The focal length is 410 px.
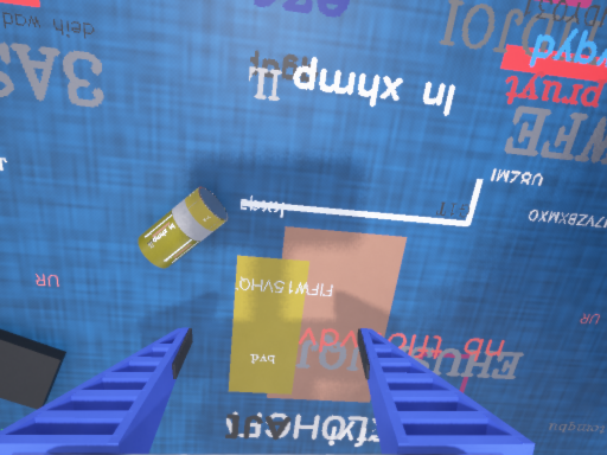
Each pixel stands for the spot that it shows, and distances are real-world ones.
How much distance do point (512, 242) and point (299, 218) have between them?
0.149 metres

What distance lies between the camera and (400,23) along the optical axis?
0.230 m

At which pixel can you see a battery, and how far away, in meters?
(183, 228), 0.239 meters

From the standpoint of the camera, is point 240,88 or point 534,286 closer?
point 240,88

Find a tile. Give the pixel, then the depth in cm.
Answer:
(27, 370), 28.8 cm

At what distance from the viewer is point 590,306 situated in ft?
1.013

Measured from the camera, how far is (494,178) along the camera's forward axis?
26.7 cm

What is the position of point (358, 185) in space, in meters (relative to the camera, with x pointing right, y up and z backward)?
(0.035, 0.027, -0.263)

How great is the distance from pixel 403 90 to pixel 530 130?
0.283 ft

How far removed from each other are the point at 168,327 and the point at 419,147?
211 mm

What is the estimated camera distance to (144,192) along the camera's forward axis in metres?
0.256

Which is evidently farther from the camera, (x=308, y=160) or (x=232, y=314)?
(x=232, y=314)

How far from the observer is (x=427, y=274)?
0.290 meters

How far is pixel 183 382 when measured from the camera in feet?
1.022

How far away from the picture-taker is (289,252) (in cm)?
27.7

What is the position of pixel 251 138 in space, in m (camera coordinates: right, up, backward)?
(-0.031, 0.054, -0.248)

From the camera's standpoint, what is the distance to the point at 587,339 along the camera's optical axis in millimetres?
320

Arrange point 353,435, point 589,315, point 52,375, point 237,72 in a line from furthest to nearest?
point 353,435 > point 589,315 > point 52,375 > point 237,72

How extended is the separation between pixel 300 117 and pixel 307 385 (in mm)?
203
